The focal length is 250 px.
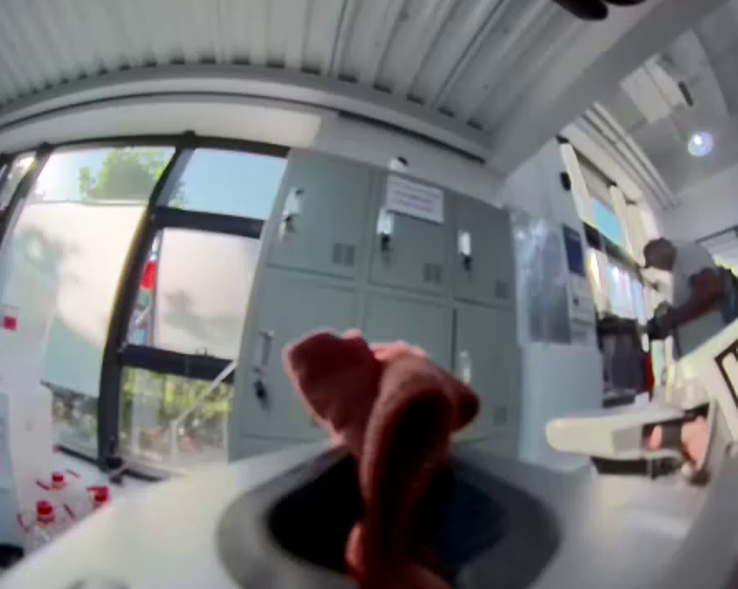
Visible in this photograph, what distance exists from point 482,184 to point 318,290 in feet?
5.33

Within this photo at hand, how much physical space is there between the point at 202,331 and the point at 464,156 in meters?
2.14

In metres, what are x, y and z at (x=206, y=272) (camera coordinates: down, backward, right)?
(-0.147, -1.364, -0.976)

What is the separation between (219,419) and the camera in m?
1.11

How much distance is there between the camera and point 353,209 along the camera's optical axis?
77.9 centimetres

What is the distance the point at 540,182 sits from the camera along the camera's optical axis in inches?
76.95

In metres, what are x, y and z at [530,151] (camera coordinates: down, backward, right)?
(-1.051, -1.468, 1.128)

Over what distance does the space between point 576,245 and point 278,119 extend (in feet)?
8.43

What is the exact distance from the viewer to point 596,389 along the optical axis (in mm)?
804

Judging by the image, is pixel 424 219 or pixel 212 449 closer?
pixel 424 219

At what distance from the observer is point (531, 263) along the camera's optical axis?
3.258 ft

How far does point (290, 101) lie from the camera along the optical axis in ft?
4.58

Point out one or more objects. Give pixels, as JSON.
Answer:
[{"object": "cloth", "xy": [376, 397]}, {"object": "window", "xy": [124, 306]}]

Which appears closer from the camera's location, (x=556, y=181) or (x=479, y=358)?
(x=479, y=358)

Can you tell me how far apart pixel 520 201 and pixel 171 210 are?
249.9 cm

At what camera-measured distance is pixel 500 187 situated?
68.85 inches

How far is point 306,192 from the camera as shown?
0.75 m
